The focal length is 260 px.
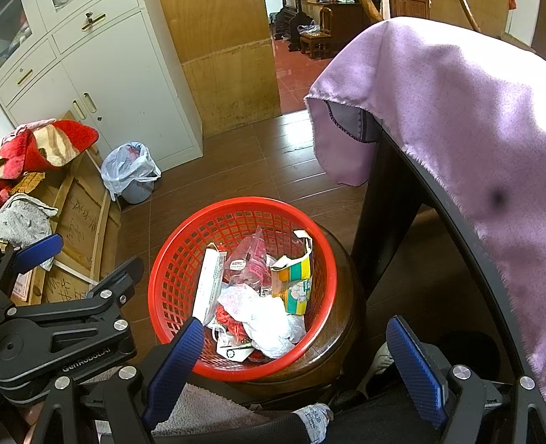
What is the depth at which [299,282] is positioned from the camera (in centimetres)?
27.2

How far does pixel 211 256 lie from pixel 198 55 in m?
1.356

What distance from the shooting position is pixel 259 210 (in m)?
0.318

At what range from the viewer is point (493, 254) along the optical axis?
11.0cm

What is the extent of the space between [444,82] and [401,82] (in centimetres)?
3.9

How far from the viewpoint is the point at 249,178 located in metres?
1.164

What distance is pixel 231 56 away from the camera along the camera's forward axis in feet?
4.075

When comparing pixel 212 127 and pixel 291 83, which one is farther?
pixel 291 83

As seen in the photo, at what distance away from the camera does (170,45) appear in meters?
1.007

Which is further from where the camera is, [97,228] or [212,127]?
[212,127]

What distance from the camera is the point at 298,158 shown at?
1205 millimetres

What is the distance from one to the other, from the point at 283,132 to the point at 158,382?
1.410 metres

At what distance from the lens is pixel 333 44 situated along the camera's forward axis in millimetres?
2535

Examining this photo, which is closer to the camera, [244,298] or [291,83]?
[244,298]

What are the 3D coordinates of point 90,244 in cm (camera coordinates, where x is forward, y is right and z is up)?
(83.1, -72.4, -6.4)

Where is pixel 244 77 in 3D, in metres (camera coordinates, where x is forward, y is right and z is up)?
(1.364, -0.182, 0.864)

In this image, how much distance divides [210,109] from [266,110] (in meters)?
0.360
